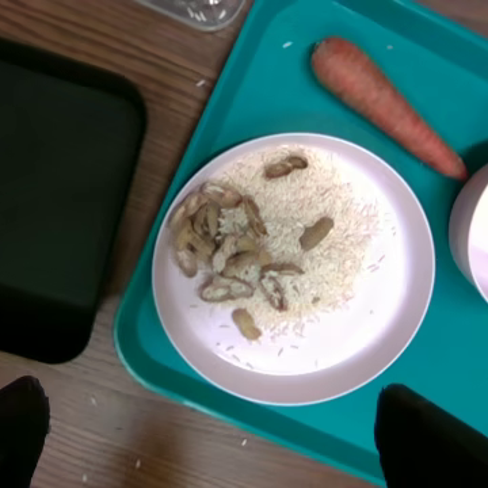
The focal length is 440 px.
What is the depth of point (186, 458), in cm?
34.4
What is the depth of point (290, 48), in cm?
28.1
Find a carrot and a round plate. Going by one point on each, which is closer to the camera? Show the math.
Carrot: pixel (351, 76), depth ~ 26.0 cm
Round plate: pixel (309, 366), depth ~ 32.1 cm
Compare the depths: 26.0 < 32.1
Closer: carrot
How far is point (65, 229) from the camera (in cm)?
30.4
